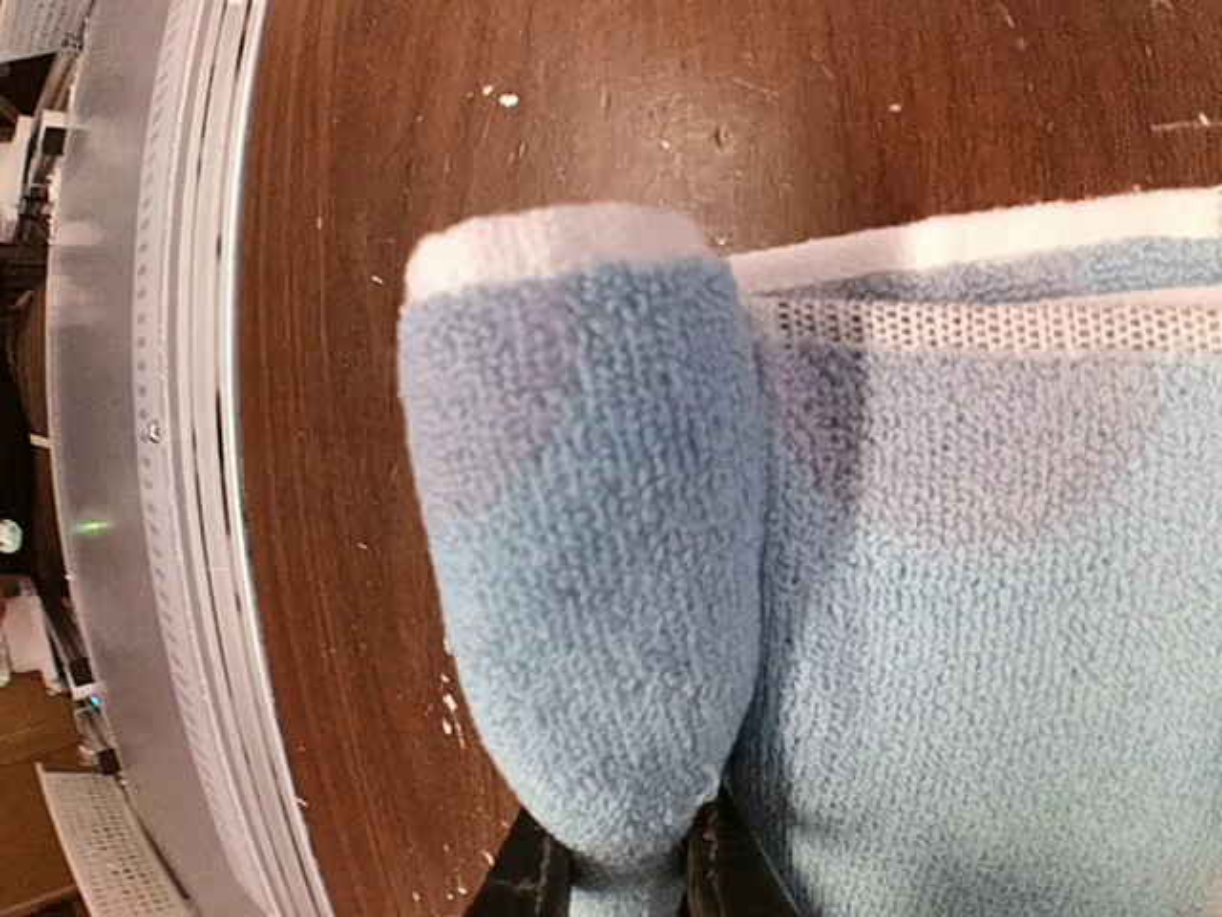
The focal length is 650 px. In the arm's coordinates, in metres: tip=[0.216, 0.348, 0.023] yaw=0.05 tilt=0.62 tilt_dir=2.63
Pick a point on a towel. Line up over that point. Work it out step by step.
Towel: pixel (837, 526)
Spot straight below the gripper: (678, 755)
Offset right in the picture ≈ 0.027 m
Offset up in the picture ≈ 0.047 m
Picture right, in the arm's axes = (cos(yaw), sin(yaw)) = (cos(0.05), sin(0.05)) = (0.999, 0.050)
Picture up, in the arm's axes = (-sin(yaw), cos(yaw)) = (-0.050, 0.999)
Move = offset right × picture right + offset up × picture up = 0.027 × (0.999, 0.050) + 0.047 × (-0.050, 0.999) = (0.025, 0.048) m
New position = tip + move = (0.216, 0.348) + (0.025, 0.048) = (0.241, 0.396) m
Length of the move = √(0.025² + 0.048²) = 0.054 m
Lined up before moving (within 0.02 m)? 0.054 ≥ 0.02, so no
